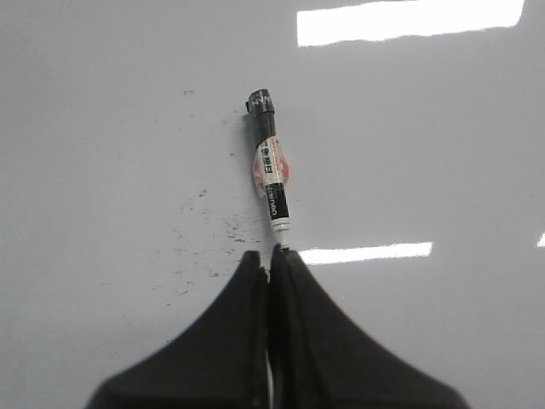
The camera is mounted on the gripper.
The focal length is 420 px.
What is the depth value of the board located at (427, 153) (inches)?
14.1 in
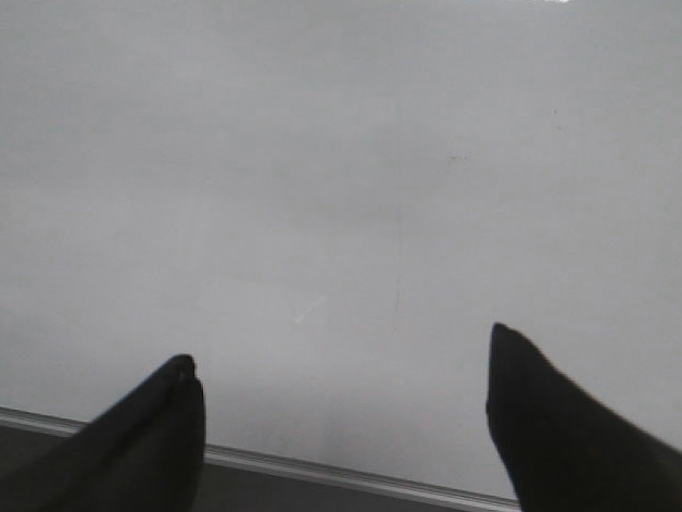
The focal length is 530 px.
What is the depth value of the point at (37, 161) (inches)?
12.8 in
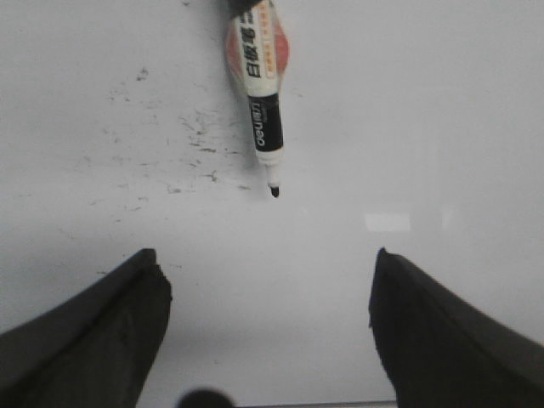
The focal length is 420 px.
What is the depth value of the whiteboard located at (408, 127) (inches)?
9.0 in
